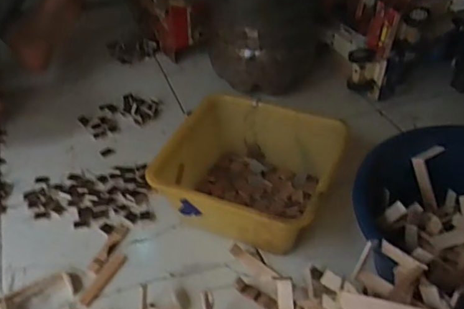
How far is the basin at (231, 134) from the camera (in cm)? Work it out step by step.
Opposite edges: (168, 138), (325, 192)
Physical size ≈ 28.3 cm
Apparent size = √((325 - 168)² + (192 - 138)²) = 166 px
Focal length ≈ 480 px
Depth = focal length × physical size / apparent size = 480 × 28.3 / 166 = 81.8 cm
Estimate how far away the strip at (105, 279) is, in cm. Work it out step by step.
Opposite edges: (122, 254), (81, 305)
Physical size ≈ 10.3 cm
Apparent size = √((122 - 81)² + (305 - 254)²) = 65 px
Depth = focal length × physical size / apparent size = 480 × 10.3 / 65 = 76.1 cm
